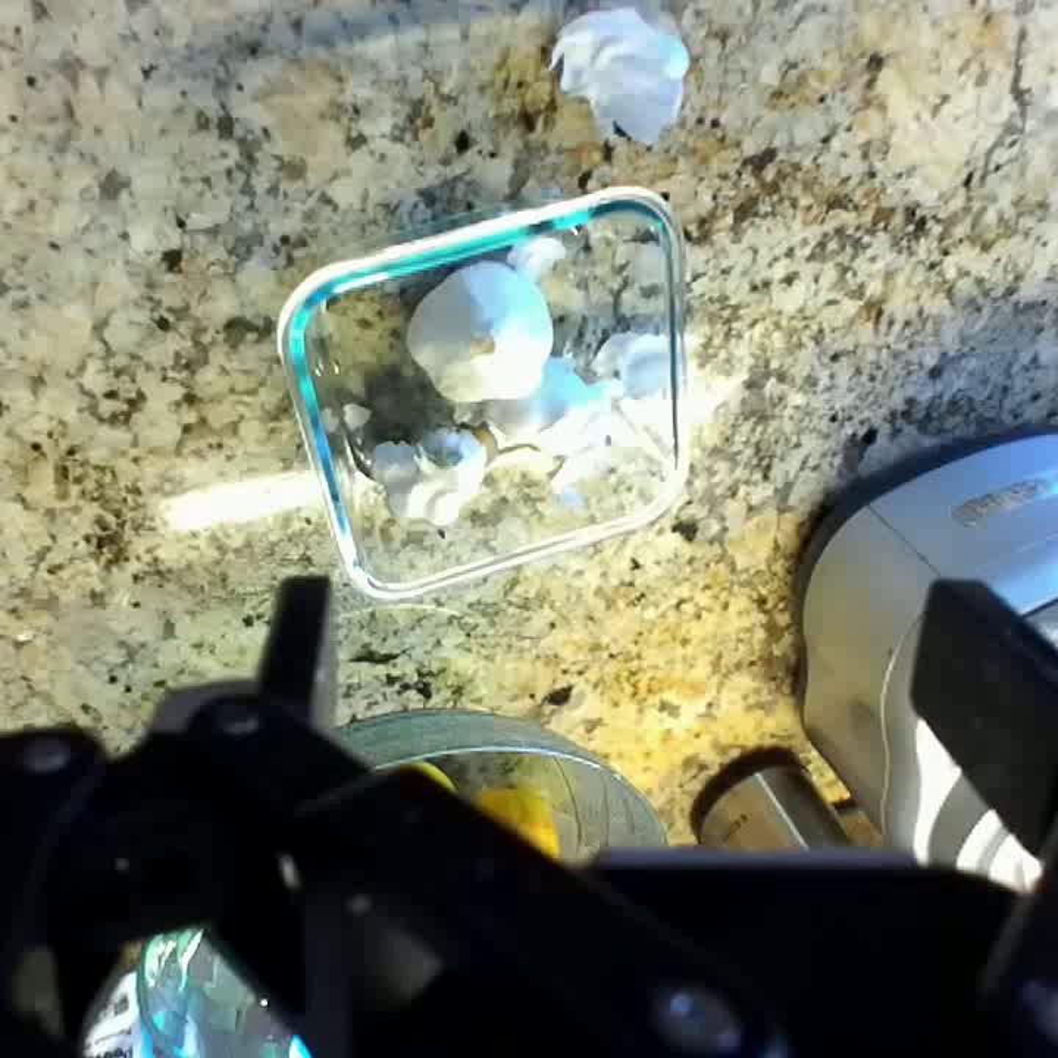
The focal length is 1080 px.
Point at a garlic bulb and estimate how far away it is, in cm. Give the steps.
Position in the image: (478, 340)
Opposite edges: (443, 282), (531, 392)
Apparent size = √((531 − 443)² + (392 − 282)²) = 141 px
True size ≈ 6.1 cm
Depth = focal length × true size / apparent size = 1080 × 6.1 / 141 = 46.7 cm
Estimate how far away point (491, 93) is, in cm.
43.3
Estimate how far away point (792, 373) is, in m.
0.56
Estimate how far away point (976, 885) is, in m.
0.10
